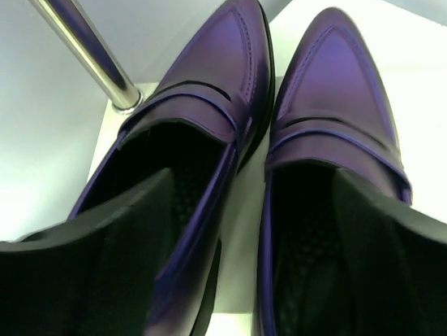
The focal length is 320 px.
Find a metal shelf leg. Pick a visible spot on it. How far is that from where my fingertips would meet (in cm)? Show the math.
Where the fingertips would meet: pixel (253, 182), depth: about 14.9 cm
Metal shelf leg: pixel (74, 27), depth: about 20.6 cm
Forward = object depth - fingertip depth = 20.6 - 14.9 = 5.7 cm
Right of the fingertips: about -11.8 cm
Down from the fingertips: about -9.3 cm
Distance = sqrt(forward^2 + right^2 + down^2) = sqrt(5.7^2 + (-11.8)^2 + (-9.3)^2) = 16.1 cm
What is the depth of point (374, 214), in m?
0.099
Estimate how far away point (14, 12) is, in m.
0.206
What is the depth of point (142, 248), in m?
0.107
